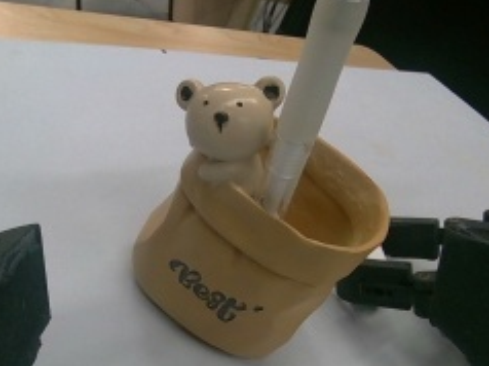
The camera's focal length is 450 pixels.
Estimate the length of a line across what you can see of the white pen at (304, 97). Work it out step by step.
Real size: about 1.1 cm
Edge pixels: (288, 92), (327, 105)
Apparent size = sqrt((327 - 288)^2 + (105 - 92)^2) = 41 px
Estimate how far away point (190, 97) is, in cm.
15.0
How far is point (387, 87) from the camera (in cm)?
49.1
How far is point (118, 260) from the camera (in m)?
0.21
